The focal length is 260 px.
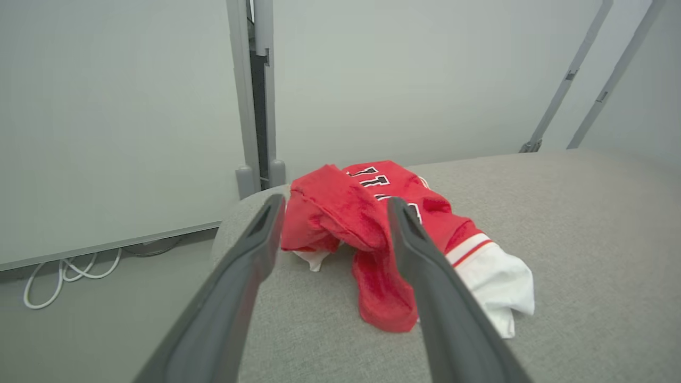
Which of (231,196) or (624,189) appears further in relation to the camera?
(231,196)

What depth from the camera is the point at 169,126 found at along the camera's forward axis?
51.5 cm

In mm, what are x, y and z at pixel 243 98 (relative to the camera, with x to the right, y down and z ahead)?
(-198, -195, 542)

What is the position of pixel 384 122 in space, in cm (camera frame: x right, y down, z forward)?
(13.2, -19.4, 72.8)

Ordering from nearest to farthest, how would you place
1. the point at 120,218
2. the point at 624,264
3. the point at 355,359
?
the point at 355,359, the point at 624,264, the point at 120,218

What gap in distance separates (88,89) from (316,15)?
1.414 feet

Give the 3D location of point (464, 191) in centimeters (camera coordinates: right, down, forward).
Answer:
(19.7, 0.0, 40.2)

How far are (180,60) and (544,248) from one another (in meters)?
0.63

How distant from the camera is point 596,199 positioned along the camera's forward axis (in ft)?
1.36

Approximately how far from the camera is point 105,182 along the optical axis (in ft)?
1.72

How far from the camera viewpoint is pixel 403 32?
590mm

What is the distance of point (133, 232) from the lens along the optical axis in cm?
61.6

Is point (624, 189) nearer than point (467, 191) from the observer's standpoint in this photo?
No

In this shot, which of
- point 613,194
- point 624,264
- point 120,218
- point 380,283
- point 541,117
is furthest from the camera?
point 541,117

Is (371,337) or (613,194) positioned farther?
(613,194)

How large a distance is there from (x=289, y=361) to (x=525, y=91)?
3.566ft

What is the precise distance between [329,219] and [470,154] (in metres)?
0.94

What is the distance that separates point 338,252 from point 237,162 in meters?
0.44

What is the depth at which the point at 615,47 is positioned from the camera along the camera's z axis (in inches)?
30.55

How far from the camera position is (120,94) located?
0.45 metres

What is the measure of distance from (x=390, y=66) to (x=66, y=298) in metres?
0.94

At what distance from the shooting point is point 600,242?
0.33 meters

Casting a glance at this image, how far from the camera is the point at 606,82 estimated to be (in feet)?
2.72
